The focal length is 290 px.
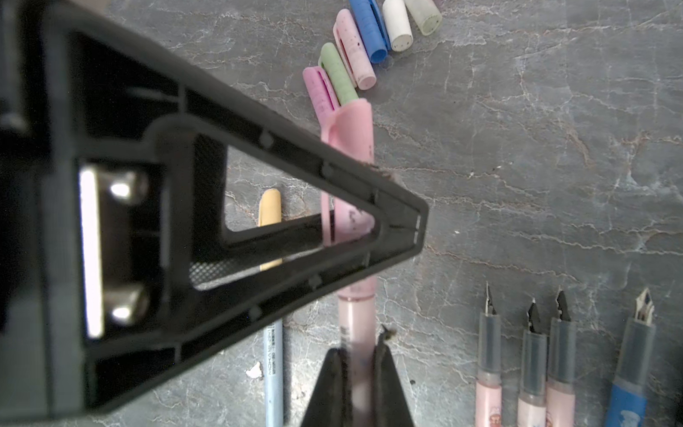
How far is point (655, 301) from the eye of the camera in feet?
0.458

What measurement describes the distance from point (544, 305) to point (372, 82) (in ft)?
0.539

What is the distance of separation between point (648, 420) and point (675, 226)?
0.089m

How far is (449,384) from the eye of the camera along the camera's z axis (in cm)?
16.1

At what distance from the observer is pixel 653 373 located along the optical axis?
136mm

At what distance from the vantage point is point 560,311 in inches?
5.70

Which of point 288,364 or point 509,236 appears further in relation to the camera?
point 288,364

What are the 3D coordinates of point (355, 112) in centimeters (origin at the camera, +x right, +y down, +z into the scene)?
(0.5, -2.9, 8.9)

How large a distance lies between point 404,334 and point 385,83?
15.6 cm

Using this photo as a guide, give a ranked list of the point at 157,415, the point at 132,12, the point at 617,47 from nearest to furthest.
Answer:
the point at 617,47 → the point at 157,415 → the point at 132,12

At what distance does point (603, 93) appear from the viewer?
16.1 cm

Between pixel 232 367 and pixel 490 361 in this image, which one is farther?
pixel 232 367

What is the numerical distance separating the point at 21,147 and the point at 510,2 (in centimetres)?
24.6

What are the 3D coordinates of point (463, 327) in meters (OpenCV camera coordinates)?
(0.069, 0.060, 0.164)

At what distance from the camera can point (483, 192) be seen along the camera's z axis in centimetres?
17.1

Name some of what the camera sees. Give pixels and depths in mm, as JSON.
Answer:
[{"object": "pink pen", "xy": [355, 313], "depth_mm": 91}]

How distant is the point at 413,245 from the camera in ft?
0.270

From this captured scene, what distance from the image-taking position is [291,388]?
18.5 centimetres
